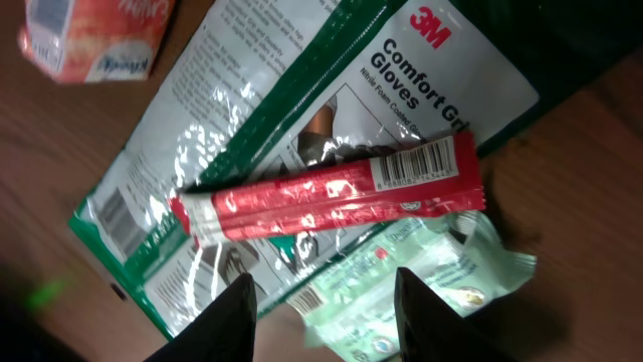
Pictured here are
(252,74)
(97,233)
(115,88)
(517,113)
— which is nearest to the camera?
(517,113)

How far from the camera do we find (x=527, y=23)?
11.2 cm

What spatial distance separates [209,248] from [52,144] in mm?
136

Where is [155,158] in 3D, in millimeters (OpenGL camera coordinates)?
(-92, 12, -183)

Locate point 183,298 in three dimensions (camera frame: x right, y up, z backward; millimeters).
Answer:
(-85, -74, -204)

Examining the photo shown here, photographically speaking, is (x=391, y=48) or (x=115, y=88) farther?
(x=115, y=88)

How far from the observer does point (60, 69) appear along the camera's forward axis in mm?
136

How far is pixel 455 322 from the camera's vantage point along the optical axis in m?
0.06

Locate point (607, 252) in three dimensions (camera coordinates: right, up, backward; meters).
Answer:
(0.137, -0.035, -0.154)

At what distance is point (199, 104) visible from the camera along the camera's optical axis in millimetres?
166

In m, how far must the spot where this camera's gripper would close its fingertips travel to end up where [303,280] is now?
0.08

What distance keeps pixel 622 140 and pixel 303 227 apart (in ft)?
0.47

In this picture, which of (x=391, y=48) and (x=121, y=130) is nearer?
(x=391, y=48)

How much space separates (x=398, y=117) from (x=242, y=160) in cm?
8.1

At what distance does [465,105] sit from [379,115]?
0.106 feet

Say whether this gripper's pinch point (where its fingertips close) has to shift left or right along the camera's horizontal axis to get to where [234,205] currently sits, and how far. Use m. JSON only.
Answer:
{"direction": "left", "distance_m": 0.041}

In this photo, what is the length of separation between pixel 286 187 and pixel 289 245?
0.04m

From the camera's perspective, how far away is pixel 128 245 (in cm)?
20.6

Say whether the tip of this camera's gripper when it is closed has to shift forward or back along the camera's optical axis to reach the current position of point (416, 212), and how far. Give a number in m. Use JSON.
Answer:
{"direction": "forward", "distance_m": 0.040}

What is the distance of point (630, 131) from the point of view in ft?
0.45

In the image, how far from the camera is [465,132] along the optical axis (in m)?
0.12

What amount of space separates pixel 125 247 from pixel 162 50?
0.12 m

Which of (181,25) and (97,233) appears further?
(97,233)

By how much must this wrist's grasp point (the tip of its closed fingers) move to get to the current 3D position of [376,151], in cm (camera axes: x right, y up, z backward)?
(2.4, 4.7, -4.2)

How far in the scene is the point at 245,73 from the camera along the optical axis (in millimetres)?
154

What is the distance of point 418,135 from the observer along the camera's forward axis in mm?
130

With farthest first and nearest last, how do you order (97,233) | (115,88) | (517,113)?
(97,233)
(115,88)
(517,113)
